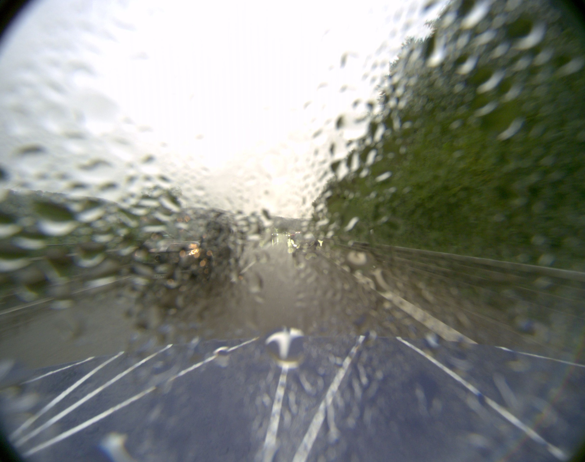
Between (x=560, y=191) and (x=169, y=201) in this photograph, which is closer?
(x=560, y=191)

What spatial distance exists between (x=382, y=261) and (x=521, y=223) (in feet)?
12.6

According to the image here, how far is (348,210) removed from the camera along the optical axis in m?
23.2

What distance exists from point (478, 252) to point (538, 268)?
1.33 m

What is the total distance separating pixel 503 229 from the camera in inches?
227

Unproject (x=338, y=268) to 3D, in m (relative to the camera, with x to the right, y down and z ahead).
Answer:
(1.93, 1.51, 8.90)

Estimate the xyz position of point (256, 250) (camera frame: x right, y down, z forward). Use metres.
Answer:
(-3.11, 1.48, 17.36)

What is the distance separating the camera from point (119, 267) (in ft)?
29.1

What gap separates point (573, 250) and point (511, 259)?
1.02m

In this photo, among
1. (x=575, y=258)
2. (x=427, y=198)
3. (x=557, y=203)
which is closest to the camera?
(x=575, y=258)

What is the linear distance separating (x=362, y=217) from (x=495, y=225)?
10.0 meters

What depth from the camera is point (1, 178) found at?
46.5 ft

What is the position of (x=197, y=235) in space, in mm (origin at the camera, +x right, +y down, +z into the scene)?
(-3696, 100, 7920)

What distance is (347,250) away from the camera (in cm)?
1260

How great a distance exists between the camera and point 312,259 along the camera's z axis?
38.5 ft

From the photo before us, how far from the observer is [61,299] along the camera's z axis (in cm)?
557

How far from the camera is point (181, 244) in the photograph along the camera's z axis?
6.33 m

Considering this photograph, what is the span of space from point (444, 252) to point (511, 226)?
2.45 m

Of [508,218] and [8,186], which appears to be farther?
[8,186]

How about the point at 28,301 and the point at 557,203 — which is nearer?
the point at 557,203

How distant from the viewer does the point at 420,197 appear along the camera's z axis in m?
9.07

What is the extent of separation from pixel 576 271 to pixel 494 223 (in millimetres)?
1801

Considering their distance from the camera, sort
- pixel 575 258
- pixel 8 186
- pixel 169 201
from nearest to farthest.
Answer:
pixel 575 258 < pixel 8 186 < pixel 169 201
